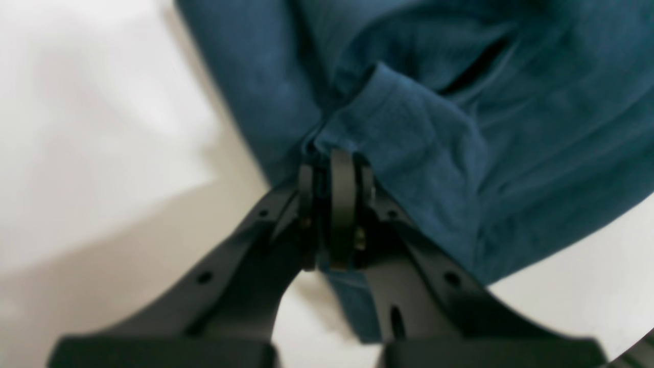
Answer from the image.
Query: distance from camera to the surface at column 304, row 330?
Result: 159 millimetres or so.
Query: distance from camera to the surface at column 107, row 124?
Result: 141 millimetres or so.
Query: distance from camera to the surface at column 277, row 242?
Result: 80 millimetres or so.
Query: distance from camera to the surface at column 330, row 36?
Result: 121 millimetres or so.
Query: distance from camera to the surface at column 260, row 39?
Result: 122 millimetres or so.
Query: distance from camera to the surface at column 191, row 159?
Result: 143 millimetres or so.
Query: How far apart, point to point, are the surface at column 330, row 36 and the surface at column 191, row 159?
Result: Roughly 91 millimetres in a straight line.
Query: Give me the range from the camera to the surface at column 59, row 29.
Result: It's 135 millimetres away.
